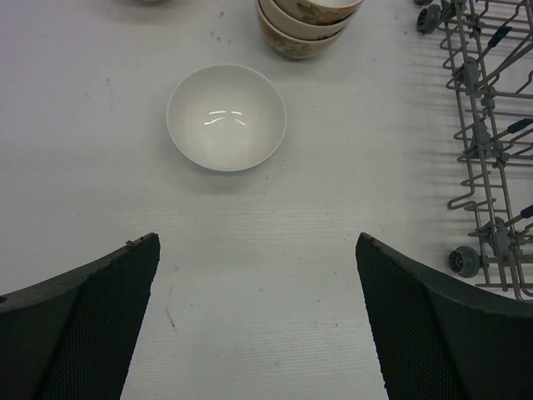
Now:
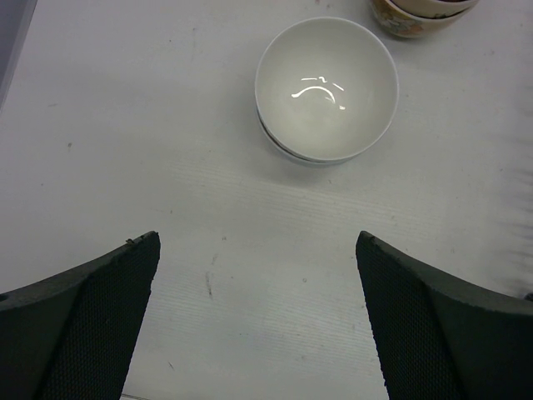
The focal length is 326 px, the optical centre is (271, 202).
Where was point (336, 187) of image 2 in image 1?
[270, 198]
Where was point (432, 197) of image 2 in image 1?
[355, 188]
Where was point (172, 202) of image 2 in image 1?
[117, 245]
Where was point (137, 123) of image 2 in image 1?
[66, 177]
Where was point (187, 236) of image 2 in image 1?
hidden
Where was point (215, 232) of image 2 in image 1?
[166, 265]
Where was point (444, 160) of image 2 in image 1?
[357, 155]
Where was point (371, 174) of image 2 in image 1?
[298, 180]
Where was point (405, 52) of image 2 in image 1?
[304, 71]
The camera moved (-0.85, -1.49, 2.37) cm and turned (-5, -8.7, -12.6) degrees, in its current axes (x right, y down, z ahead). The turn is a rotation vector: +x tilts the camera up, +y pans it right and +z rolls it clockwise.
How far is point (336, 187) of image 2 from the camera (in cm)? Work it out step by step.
In image 1: (270, 198)
Lens distortion: small
With the camera's turn undone = (270, 198) rotated by (5, 8.7, 12.6) degrees = (324, 175)
Parallax in x = 324 - 336 = -12 px
Pixels from centre = 324 - 271 = 53 px
Depth = (focal length × move right - pixels from centre × move ahead) / parallax = (326 × (-0.85) - 53 × 2.37) / (-12) = (-277.1 - 125.61) / (-12) = -402.71 / (-12) = 33.6 cm
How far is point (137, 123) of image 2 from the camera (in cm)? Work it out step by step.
In image 1: (66, 177)
Lens distortion: small
With the camera's turn undone = (66, 177) rotated by (5, 8.7, 12.6) degrees = (139, 115)
Parallax in y = 115 - 123 = -8 px, too small to triangulate
Estimated depth ≈ 34.3 cm
